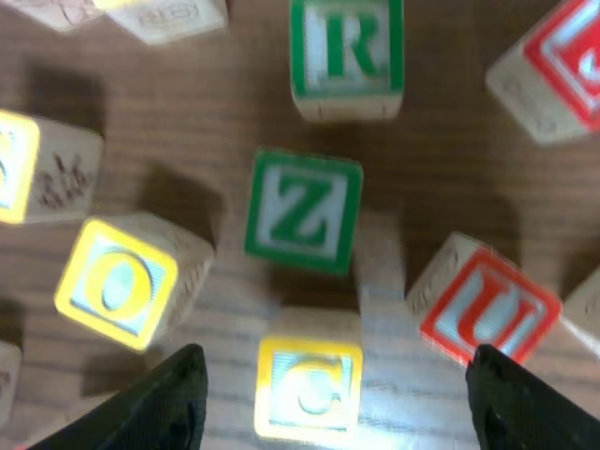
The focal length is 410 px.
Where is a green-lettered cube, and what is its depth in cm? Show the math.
Location: (308, 186)
Endpoints: (294, 266), (311, 156)
Size in the image = √((311 − 294)² + (266 − 156)²) = 111 px
Physical size ≈ 3.0 cm
Distance from the camera = focal length × physical size / size in the image = 410 × 3.0 / 111 = 11.1 cm
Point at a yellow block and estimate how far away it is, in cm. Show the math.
Location: (121, 273)
Endpoints: (69, 260), (164, 308)
Size in the image = √((164 − 69)² + (308 − 260)²) = 106 px
Physical size ≈ 3.0 cm
Distance from the camera = focal length × physical size / size in the image = 410 × 3.0 / 106 = 11.6 cm
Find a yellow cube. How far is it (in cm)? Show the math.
Location: (310, 349)
Endpoints: (257, 371), (361, 380)
Size in the image = √((361 − 257)² + (380 − 371)²) = 104 px
Physical size ≈ 2.9 cm
Distance from the camera = focal length × physical size / size in the image = 410 × 2.9 / 104 = 11.4 cm
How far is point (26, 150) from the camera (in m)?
0.112
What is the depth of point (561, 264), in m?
0.138
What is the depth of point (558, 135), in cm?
12.0
